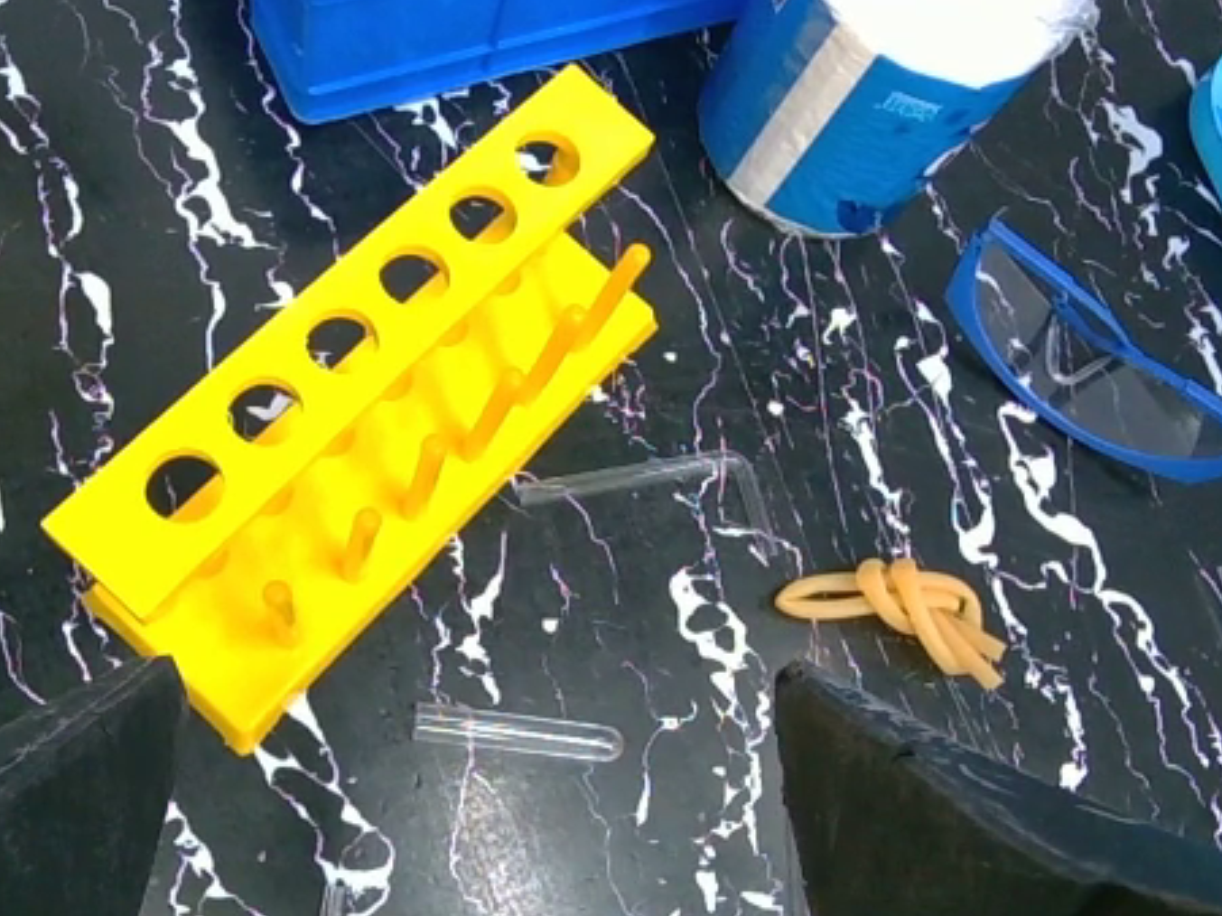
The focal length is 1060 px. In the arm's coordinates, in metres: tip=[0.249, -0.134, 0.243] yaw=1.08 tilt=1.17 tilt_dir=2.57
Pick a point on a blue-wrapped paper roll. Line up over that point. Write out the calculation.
Blue-wrapped paper roll: at (911, 1)
Where the gripper would land: (355, 795)
Offset right in the image ≈ 0.177 m
Offset up in the image ≈ 0.271 m
Image right, in the arm's axes = (cos(yaw), sin(yaw)) = (cos(1.08), sin(1.08)) = (0.471, 0.882)
Image up, in the arm's axes = (-sin(yaw), cos(yaw)) = (-0.882, 0.471)
Move = offset right × image right + offset up × image up = 0.177 × (0.471, 0.882) + 0.271 × (-0.882, 0.471) = (-0.156, 0.284) m
Goal = tip + move = (0.249, -0.134) + (-0.156, 0.284) = (0.093, 0.150) m
Length of the move = √((-0.156)² + 0.284²) = 0.324 m
Lined up before moving (within 0.02 m)? 0.324 ≥ 0.02, so no
